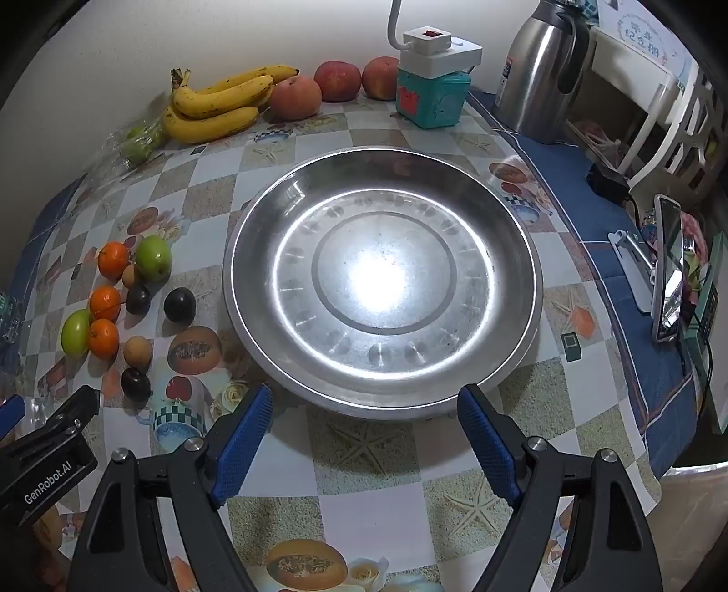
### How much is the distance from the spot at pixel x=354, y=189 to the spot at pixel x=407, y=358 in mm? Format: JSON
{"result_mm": 161}

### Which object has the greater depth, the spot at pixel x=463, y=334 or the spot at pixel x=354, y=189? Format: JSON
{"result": "spot at pixel x=354, y=189"}

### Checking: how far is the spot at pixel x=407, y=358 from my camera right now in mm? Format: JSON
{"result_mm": 183}

